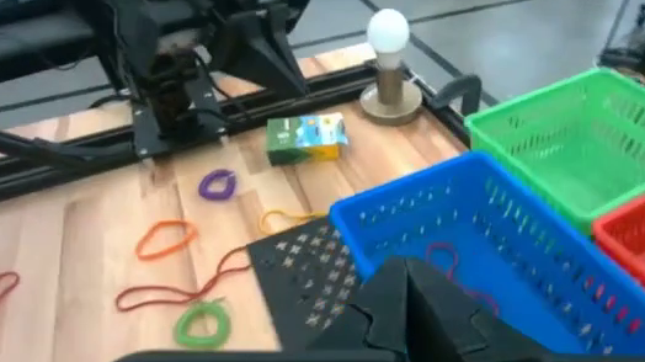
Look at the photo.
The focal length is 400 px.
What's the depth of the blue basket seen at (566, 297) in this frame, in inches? Approximately 9.0 in.
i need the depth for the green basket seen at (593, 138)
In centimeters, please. 35.1 cm.
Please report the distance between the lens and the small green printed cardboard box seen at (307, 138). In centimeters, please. Estimated at 55.0 cm.
